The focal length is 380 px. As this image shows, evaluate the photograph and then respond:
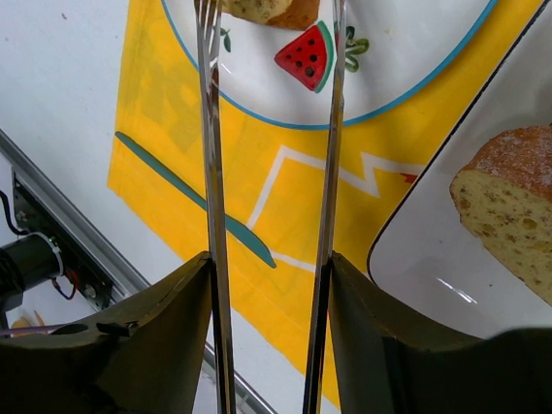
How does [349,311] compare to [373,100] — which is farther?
[373,100]

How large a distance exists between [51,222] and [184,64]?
34.2cm

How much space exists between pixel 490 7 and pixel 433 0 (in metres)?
0.026

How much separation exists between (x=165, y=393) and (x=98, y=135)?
340 millimetres

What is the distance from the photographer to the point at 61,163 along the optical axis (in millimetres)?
439

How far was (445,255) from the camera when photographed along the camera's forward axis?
204 mm

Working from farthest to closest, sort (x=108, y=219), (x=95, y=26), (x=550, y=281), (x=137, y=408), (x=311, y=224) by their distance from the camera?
(x=108, y=219)
(x=95, y=26)
(x=311, y=224)
(x=550, y=281)
(x=137, y=408)

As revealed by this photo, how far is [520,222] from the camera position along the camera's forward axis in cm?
14.5

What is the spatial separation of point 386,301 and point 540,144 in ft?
0.292

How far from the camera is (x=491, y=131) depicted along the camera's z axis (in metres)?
0.162

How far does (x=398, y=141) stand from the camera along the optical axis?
20.3 centimetres

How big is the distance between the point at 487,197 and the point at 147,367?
0.138 m

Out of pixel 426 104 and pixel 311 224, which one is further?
pixel 311 224

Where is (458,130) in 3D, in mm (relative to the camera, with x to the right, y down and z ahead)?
(81, -34, 166)

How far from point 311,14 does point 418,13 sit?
0.178 ft

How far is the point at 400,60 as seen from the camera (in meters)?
0.183

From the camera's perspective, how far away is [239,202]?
293mm

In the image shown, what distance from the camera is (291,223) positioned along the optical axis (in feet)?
0.887

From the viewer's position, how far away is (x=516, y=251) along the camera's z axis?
158 mm

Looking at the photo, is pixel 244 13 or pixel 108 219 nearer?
pixel 244 13

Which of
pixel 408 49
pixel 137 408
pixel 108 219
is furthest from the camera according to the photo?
pixel 108 219

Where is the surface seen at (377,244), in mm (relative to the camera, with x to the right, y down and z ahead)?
(56, 21, 207)

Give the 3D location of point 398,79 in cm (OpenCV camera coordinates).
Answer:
(6.0, -6.2, 18.5)
